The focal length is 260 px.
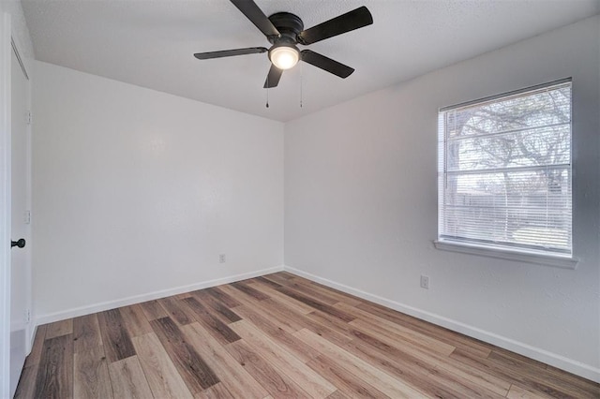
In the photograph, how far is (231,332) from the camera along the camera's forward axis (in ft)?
7.76

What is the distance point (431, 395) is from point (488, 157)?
1.88 metres

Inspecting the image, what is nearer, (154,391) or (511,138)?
(154,391)

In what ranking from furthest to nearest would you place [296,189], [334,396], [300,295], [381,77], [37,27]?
[296,189] > [300,295] > [381,77] > [37,27] > [334,396]

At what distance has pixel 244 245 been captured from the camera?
153 inches

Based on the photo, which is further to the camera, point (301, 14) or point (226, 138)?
point (226, 138)

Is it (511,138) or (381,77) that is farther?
(381,77)

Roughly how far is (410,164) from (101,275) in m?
3.46

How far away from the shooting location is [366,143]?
3146mm

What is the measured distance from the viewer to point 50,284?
8.22ft

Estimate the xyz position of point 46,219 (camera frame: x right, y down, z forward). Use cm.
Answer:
(-241, 19, 248)

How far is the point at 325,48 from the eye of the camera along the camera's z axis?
216cm

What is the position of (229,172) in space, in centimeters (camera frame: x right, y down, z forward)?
(-101, -38, 371)

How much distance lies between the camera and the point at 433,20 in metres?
1.83

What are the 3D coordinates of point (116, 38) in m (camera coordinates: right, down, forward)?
(-1.46, -1.28, 2.09)

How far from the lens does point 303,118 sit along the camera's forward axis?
4.00 meters

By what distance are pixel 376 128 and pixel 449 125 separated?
77 cm

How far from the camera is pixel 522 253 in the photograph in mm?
2041

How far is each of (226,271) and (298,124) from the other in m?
2.45

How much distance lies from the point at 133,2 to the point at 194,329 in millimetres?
2600

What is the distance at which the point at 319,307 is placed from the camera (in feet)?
9.53

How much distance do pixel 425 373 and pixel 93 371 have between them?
7.71ft

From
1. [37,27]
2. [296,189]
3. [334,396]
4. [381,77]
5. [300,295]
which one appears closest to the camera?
[334,396]
